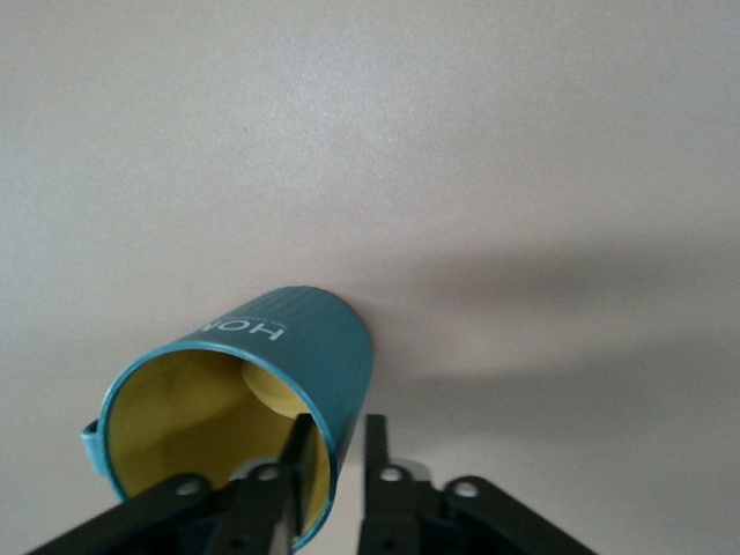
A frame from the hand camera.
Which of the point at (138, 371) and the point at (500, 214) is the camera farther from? the point at (500, 214)
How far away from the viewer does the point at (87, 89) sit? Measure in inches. 9.1 in
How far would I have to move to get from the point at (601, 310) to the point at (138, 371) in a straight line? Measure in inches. 7.9 in
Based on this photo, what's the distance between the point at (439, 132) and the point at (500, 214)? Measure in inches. 1.9 in
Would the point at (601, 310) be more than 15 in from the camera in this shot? no
